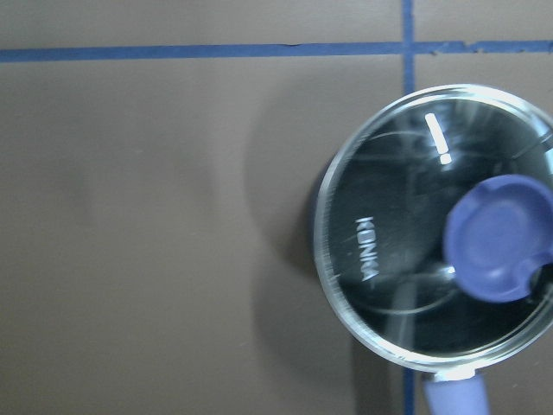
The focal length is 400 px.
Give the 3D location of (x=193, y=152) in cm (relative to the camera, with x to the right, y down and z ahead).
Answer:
(-6.8, -4.6, 32.5)

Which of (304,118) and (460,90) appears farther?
(304,118)

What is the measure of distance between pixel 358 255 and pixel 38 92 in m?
0.274

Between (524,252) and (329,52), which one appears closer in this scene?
(524,252)

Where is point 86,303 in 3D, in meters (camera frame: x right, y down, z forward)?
(-0.153, 0.075, 0.323)

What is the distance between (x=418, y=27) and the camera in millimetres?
332

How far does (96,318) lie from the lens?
0.324 m

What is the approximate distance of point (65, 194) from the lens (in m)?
0.319

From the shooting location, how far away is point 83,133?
1.043 ft

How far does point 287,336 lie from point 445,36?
0.282m

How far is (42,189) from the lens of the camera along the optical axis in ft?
1.041

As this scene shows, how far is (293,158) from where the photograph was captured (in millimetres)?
330

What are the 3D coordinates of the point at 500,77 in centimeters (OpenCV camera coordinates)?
(18.9, -11.2, 33.8)

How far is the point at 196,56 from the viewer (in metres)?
0.322

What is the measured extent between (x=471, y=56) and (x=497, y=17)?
40 mm

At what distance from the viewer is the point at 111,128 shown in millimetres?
319

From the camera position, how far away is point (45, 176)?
31.7 centimetres

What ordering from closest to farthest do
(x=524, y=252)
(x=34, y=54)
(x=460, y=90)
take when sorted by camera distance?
(x=524, y=252) → (x=460, y=90) → (x=34, y=54)

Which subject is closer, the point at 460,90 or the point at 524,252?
the point at 524,252

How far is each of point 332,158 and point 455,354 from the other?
17.0cm

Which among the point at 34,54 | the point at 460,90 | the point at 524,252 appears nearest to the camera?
the point at 524,252

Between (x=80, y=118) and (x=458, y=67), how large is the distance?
0.311 metres

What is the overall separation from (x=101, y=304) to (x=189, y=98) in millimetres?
180
